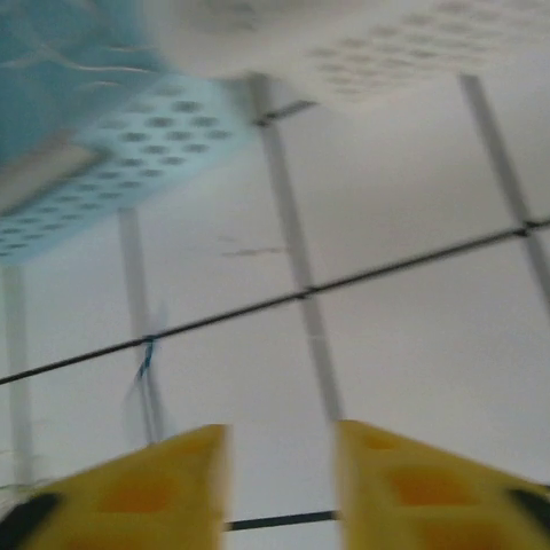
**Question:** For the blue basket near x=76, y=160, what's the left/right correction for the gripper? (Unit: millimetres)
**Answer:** left by 87

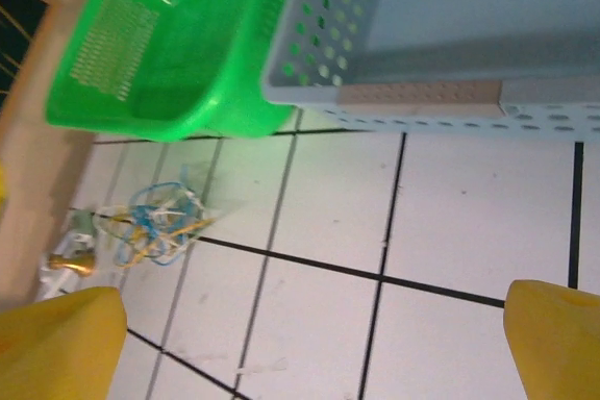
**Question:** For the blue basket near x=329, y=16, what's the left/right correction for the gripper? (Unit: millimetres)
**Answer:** right by 16

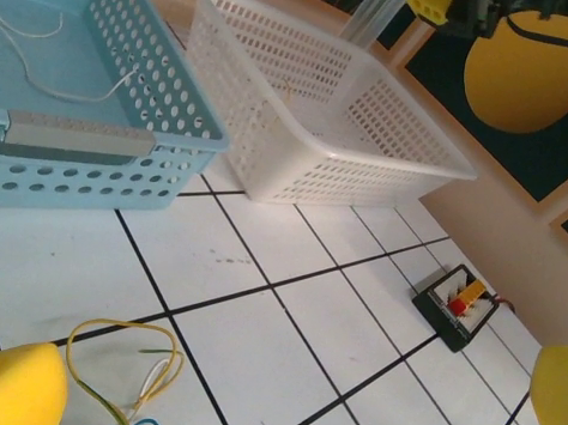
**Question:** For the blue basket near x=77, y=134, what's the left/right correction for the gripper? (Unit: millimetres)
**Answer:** left by 114

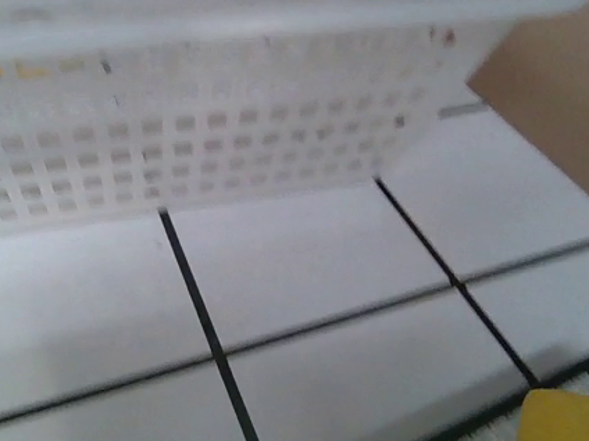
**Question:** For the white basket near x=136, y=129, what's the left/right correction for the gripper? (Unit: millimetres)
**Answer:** left by 33

